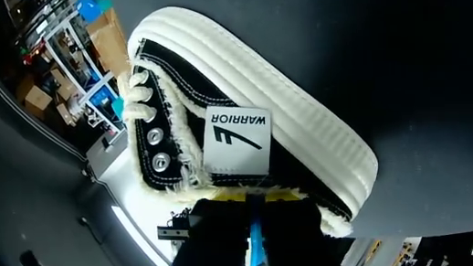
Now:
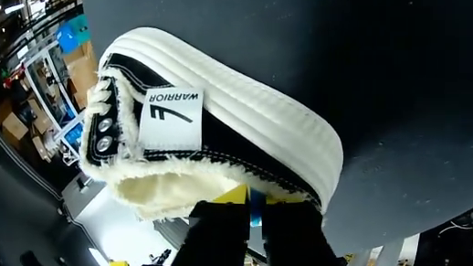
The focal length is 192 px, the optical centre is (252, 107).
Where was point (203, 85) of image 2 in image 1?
[264, 103]
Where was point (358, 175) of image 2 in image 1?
[391, 187]
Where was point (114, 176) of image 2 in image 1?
[180, 200]
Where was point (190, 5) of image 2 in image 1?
[249, 5]
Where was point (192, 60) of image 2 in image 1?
[252, 70]
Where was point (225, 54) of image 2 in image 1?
[289, 65]
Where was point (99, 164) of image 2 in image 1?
[162, 189]
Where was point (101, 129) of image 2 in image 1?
[152, 141]
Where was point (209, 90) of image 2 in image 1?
[272, 109]
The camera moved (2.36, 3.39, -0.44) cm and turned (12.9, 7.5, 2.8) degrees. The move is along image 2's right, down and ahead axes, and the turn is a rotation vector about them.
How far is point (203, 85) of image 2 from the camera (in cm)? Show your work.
In image 1: (264, 103)
Lens distortion: small
Corrected for the turn = (264, 103) rotated by (-12.9, -7.5, -2.8) degrees = (240, 147)
Shift in y = 147 − 85 = 62 px
Pixels from centre = 147 − 107 = 40 px
Depth = (focal length × move down − pixels from centre × move ahead) ÷ shift = (192 × 3.39 − 40 × (-0.44)) ÷ 62 = (650.88 − (-17.6)) ÷ 62 = 668.48 ÷ 62 = 10.8 cm
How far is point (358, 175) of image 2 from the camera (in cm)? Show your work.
In image 1: (391, 187)
Lens distortion: too large to triangulate
Depth ≈ 11.0 cm
